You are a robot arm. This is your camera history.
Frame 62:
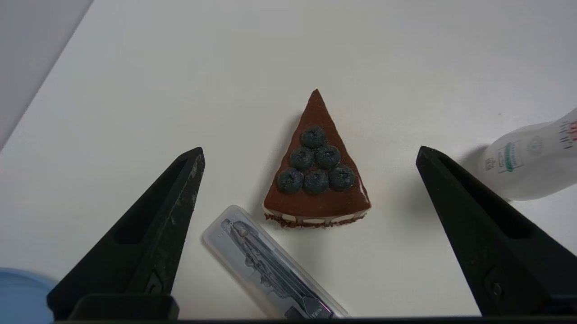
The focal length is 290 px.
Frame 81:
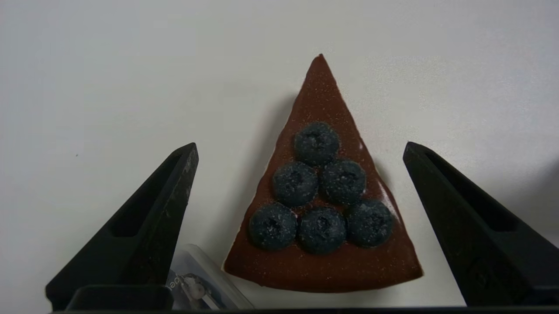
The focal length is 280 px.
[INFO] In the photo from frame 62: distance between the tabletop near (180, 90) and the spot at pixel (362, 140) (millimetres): 166
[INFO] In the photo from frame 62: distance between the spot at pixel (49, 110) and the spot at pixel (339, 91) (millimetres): 269
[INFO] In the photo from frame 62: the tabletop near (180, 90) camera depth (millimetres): 262
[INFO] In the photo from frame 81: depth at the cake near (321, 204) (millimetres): 98
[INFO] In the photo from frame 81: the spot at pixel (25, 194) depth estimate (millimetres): 154
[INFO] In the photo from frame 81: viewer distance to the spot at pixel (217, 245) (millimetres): 141
